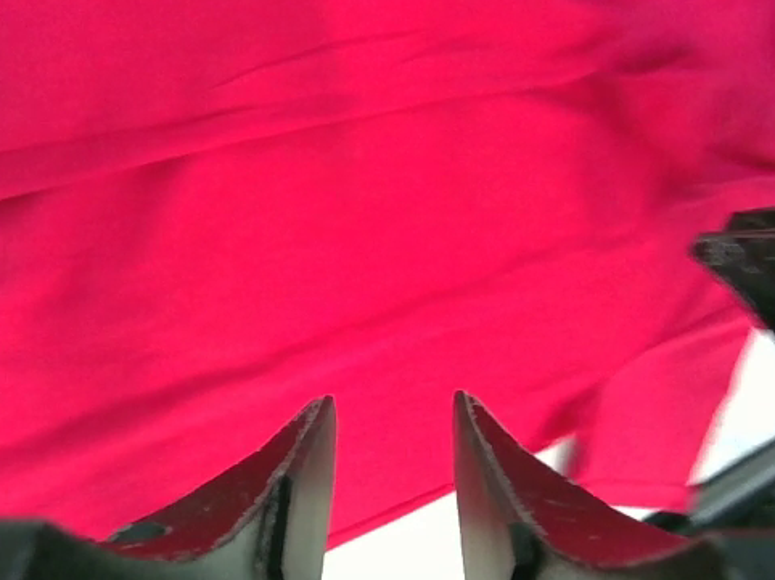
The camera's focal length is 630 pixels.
[request] What distance along the pointing axis separates the jaws from the red cloth at [200, 188] in cm? Return JSON.
[reply] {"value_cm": 11.9}
[request] From the wrist camera view, is the red cloth at [200, 188] on the gripper's left side? Return JSON.
[reply] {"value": true}
